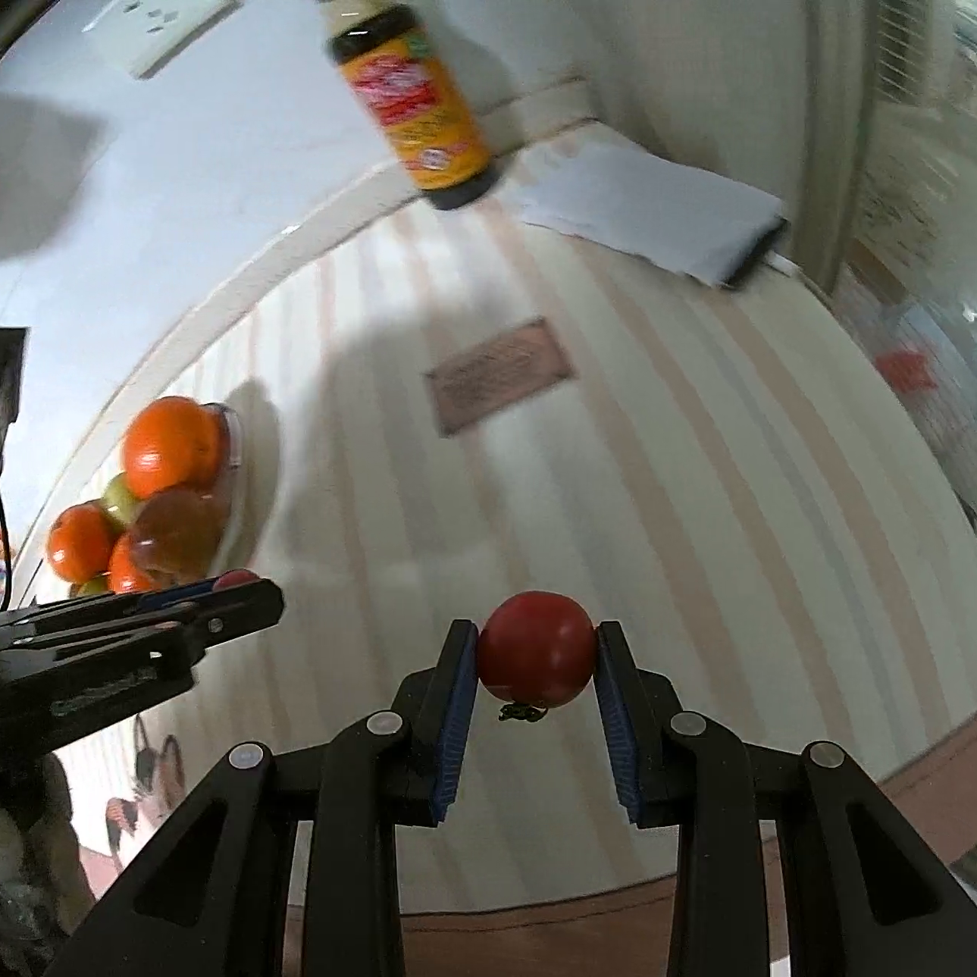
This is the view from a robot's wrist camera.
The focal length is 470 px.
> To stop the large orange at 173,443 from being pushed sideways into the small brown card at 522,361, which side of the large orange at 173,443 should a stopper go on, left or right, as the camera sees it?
Right
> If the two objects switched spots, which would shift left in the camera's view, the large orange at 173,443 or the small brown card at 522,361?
The small brown card
